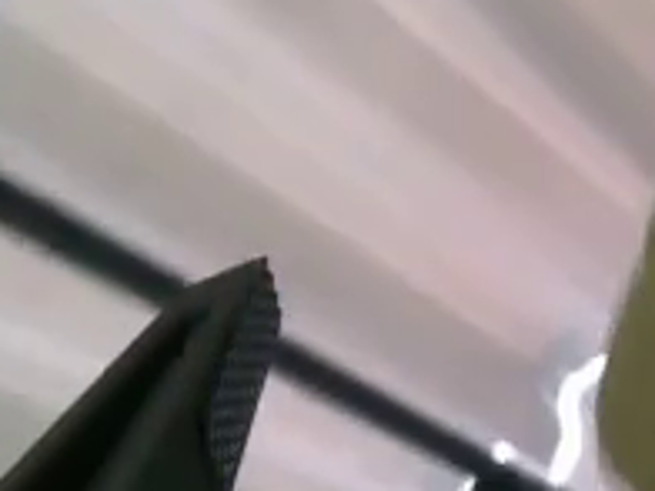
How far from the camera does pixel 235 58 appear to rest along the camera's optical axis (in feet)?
3.980

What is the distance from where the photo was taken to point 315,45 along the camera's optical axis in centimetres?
122.1

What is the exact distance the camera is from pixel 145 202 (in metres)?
1.274

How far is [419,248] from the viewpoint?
1403 mm

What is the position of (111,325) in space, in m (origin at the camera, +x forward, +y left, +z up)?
(1.336, 0.233, -0.094)

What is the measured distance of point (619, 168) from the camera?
1385mm

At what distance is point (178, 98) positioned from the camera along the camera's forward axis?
1.228 metres

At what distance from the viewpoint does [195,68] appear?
3.976ft

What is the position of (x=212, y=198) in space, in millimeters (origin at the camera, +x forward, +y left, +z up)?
(1297, 119, 51)

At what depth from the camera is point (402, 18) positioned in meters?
1.225

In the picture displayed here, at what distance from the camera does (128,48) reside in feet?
3.898
